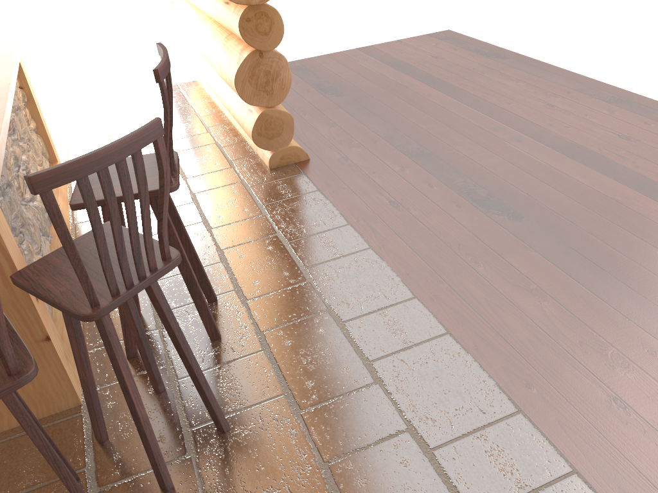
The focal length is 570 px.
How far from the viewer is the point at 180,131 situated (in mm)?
5100

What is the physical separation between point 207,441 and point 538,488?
125 cm

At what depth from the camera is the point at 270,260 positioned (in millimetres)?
3291

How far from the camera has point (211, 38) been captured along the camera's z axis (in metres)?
4.50

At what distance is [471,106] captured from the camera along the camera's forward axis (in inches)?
198

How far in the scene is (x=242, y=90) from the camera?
3924 millimetres

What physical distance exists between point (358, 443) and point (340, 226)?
5.23ft

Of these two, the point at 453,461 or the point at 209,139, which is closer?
the point at 453,461

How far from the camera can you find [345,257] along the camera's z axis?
3.26m

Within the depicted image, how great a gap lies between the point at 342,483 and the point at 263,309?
109 cm

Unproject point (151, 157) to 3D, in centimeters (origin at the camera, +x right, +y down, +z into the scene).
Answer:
(-79, -40, 253)

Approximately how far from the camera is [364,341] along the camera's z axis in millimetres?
2677

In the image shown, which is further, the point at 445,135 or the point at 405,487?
the point at 445,135

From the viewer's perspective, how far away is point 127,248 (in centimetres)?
191

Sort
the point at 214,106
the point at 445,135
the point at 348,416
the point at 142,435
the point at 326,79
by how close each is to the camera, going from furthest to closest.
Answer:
the point at 326,79 > the point at 214,106 > the point at 445,135 > the point at 348,416 > the point at 142,435

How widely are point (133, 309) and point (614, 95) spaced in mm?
4546

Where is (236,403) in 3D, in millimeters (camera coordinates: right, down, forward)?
(-393, 669, 2426)

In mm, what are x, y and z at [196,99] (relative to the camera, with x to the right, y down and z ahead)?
(-1344, -1501, 5801)

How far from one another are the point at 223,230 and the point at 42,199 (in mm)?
2234

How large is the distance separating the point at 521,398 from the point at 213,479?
1.26 meters

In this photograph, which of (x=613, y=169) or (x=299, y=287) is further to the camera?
(x=613, y=169)

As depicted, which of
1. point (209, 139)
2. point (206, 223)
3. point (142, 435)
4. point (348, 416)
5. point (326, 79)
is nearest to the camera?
point (142, 435)

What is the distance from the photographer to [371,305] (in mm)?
2889
